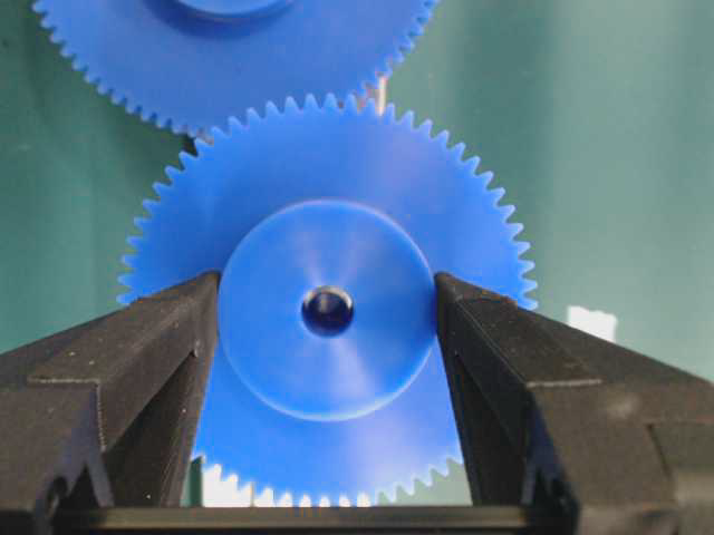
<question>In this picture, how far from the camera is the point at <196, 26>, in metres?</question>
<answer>Somewhere near 0.176 m.</answer>
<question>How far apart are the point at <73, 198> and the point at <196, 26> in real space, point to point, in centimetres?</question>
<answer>I'd say 9.0 cm.</answer>
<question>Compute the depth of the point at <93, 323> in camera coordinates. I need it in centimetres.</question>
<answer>11.4 cm, roughly.</answer>
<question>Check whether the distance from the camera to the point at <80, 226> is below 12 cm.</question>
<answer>No</answer>
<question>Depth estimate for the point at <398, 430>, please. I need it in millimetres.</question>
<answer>158 mm.</answer>
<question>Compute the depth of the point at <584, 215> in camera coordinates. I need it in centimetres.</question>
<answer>Looks like 23.0 cm.</answer>
